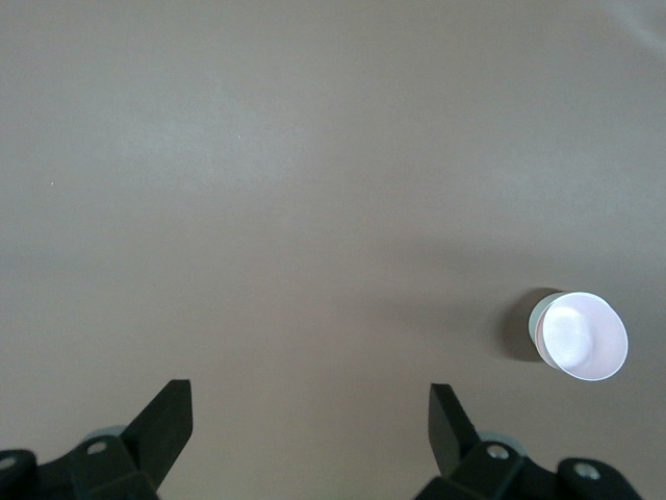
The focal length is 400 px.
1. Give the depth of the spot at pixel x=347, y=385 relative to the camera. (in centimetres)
Around 63.1 centimetres.
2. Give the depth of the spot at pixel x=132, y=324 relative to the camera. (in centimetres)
Around 61.8 centimetres.
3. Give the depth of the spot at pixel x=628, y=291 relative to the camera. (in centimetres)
Around 61.1 centimetres.
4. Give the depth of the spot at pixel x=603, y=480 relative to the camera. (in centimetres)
Around 9.2 centimetres.
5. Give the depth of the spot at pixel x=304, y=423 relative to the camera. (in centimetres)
Around 64.0 centimetres.
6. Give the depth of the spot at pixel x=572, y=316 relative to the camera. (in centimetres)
Around 59.2 centimetres.
